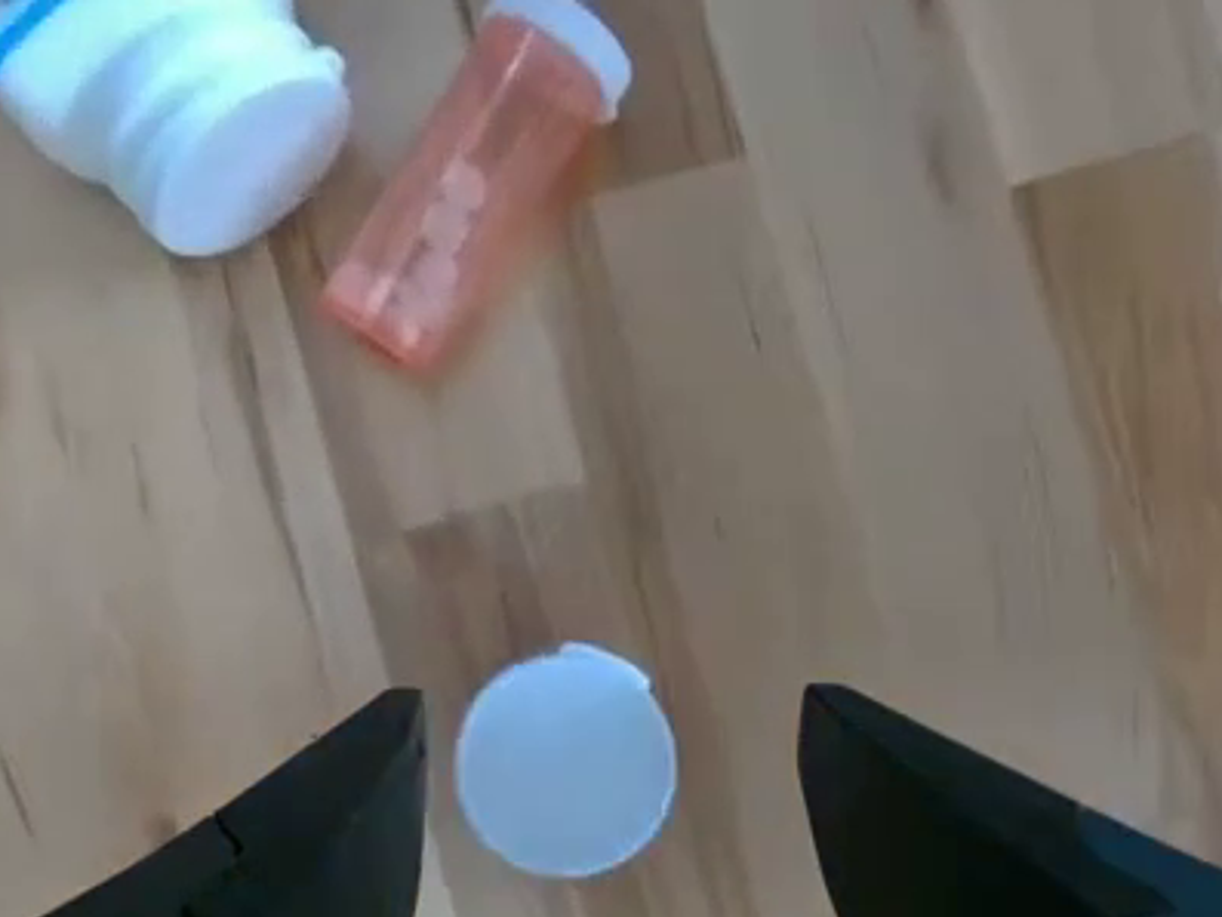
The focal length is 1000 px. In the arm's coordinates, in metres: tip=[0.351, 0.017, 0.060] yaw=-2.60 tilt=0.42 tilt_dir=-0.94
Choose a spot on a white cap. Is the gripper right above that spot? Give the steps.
White cap: at (564, 770)
Where the gripper would land: (627, 717)
Error right in the image ≈ -0.007 m
Error up in the image ≈ -0.006 m
Image right, in the arm's axes = (cos(yaw), sin(yaw)) = (cos(-2.60), sin(-2.60)) = (-0.857, -0.516)
Image up, in the arm's axes = (-sin(yaw), cos(yaw)) = (0.516, -0.857)
Move = error right * image right + error up * image up = -0.007 * (-0.857, -0.516) + (-0.006) * (0.516, -0.857) = (0.003, 0.009) m
Target = tip + move = (0.351, 0.017) + (0.003, 0.009) = (0.354, 0.026) m
Length of the move = sqrt(0.003^2 + 0.009^2) = 0.009 m
Lined up (within 0.02 m)? 0.009 < 0.02, so yes
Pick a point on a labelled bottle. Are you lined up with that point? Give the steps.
Labelled bottle: at (537, 87)
Where the gripper would land: (627, 717)
Error right in the image ≈ -0.012 m
Error up in the image ≈ 0.099 m
Image right, in the arm's axes = (cos(yaw), sin(yaw)) = (cos(-2.60), sin(-2.60)) = (-0.857, -0.516)
Image up, in the arm's axes = (-sin(yaw), cos(yaw)) = (0.516, -0.857)
Move = error right * image right + error up * image up = -0.012 * (-0.857, -0.516) + 0.099 * (0.516, -0.857) = (0.061, -0.079) m
Target = tip + move = (0.351, 0.017) + (0.061, -0.079) = (0.412, -0.062) m
Length of the move = sqrt(0.061^2 + (-0.079)^2) = 0.100 m
Lined up (within 0.02 m)? 0.100 >= 0.02, so no
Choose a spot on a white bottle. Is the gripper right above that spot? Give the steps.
White bottle: at (176, 93)
Where the gripper would land: (627, 717)
Error right in the image ≈ -0.064 m
Error up in the image ≈ 0.088 m
Image right, in the arm's axes = (cos(yaw), sin(yaw)) = (cos(-2.60), sin(-2.60)) = (-0.857, -0.516)
Image up, in the arm's axes = (-sin(yaw), cos(yaw)) = (0.516, -0.857)
Move = error right * image right + error up * image up = -0.064 * (-0.857, -0.516) + 0.088 * (0.516, -0.857) = (0.100, -0.042) m
Target = tip + move = (0.351, 0.017) + (0.100, -0.042) = (0.451, -0.025) m
Length of the move = sqrt(0.100^2 + (-0.042)^2) = 0.108 m
Lined up (within 0.02 m)? 0.108 >= 0.02, so no
